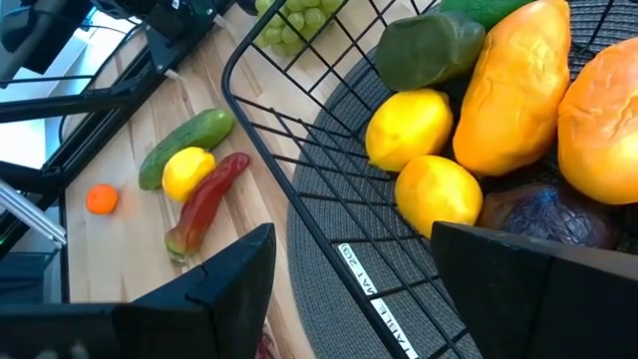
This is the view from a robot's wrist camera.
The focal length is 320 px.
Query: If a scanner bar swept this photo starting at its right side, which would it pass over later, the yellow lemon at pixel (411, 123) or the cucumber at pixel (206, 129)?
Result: the cucumber
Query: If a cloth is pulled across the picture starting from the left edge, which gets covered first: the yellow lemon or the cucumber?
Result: the cucumber
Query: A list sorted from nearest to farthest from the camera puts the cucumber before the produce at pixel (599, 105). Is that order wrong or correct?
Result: wrong
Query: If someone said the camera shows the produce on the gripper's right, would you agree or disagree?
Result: agree
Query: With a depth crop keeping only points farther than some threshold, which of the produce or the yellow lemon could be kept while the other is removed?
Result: the yellow lemon
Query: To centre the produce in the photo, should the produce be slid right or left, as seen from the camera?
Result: left
